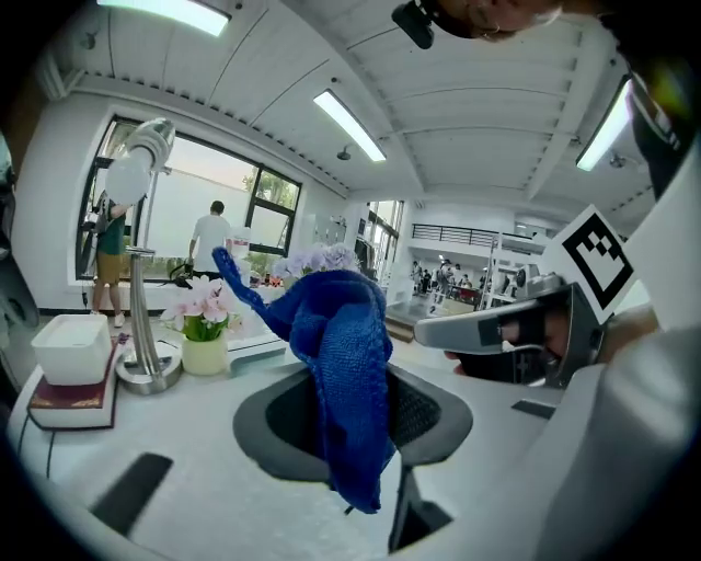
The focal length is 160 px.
Q: Quick one: depth of the spot at <246, 195> (metres)? Leave out the unit.
A: 2.42
Q: Say the depth of the spot at <240, 219>. Report lengths in metres. Leave out the unit.
A: 2.44
Q: How far does the spot at <245, 176> lie from the point of view of this shot (metres)? Leave out the unit.
A: 2.31
Q: what depth is the spot at <428, 175> at
Report lengths in metres. Leave out the unit.
A: 2.56
